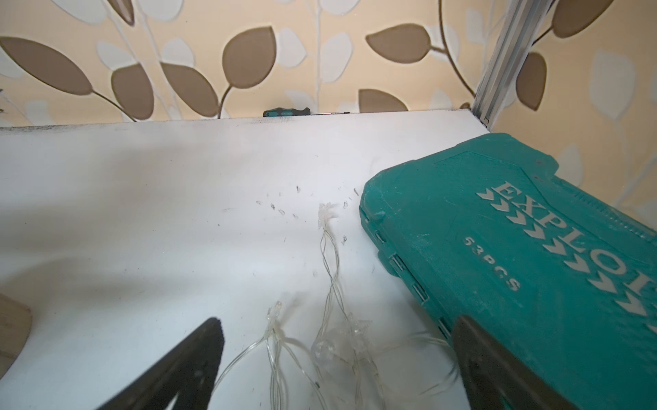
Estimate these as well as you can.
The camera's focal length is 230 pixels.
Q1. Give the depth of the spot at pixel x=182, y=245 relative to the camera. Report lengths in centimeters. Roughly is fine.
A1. The spot at pixel x=182, y=245 sits about 23 cm away.

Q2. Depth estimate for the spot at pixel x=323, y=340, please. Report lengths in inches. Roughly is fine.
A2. Approximately 7 in.

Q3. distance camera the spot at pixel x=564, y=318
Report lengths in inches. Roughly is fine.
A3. Around 5 in.

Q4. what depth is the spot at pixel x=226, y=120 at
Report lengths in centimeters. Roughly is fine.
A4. Close to 42 cm.

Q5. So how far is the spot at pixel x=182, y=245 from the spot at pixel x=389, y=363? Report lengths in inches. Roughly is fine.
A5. Somewhere around 8 in.

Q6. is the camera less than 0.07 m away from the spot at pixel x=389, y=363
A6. nope

